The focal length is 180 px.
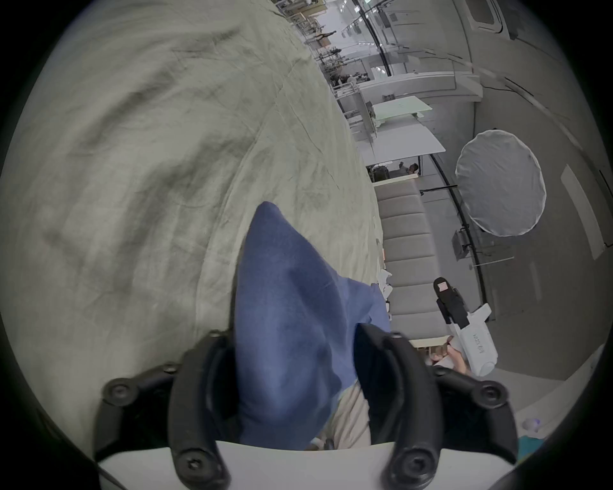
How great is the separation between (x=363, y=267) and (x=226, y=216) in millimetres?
426

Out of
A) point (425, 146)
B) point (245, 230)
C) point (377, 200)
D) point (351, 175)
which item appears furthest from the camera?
point (425, 146)

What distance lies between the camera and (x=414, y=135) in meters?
2.594

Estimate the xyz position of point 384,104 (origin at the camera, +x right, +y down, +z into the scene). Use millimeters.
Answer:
(1852, -3382, 3225)

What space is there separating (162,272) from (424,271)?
1.161m

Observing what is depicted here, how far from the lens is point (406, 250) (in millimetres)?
1031

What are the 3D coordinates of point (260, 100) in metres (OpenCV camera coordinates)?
(-0.046, -0.144, 0.139)

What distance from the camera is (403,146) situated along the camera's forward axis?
2.563 metres

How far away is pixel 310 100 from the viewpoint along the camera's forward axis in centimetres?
29.2

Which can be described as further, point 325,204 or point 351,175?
point 351,175

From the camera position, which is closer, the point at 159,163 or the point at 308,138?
the point at 159,163

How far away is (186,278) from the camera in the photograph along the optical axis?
0.073 m

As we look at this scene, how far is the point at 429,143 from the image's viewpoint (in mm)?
2313

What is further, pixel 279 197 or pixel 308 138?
pixel 308 138

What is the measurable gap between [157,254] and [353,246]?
0.362 meters

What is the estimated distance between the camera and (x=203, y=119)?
8.3cm

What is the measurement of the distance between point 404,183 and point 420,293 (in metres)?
0.824

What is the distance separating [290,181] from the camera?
17.4 cm

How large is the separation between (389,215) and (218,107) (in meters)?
1.264

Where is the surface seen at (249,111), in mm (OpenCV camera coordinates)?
(-49, -115, 124)

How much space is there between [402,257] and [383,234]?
20.5 centimetres

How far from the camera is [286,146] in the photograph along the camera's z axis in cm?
17.7

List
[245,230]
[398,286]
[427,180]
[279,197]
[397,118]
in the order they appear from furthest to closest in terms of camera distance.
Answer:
[427,180]
[397,118]
[398,286]
[279,197]
[245,230]
